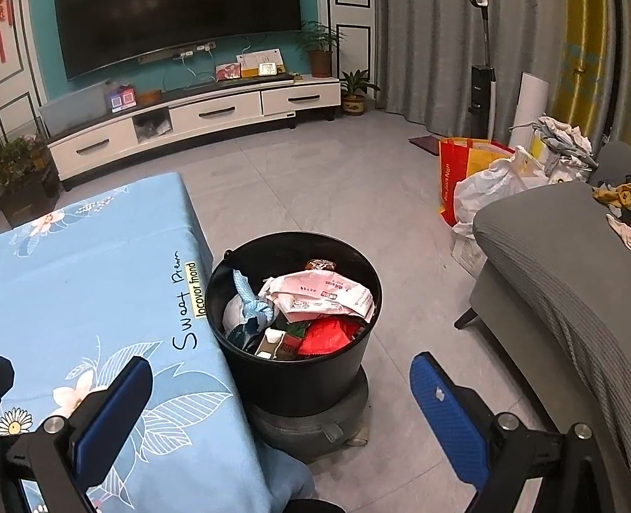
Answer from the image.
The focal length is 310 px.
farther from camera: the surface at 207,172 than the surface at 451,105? no
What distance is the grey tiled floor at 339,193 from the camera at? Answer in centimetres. The grey tiled floor at 339,193 sits about 141cm away.
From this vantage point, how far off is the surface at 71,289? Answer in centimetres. Somewhere near 38cm.
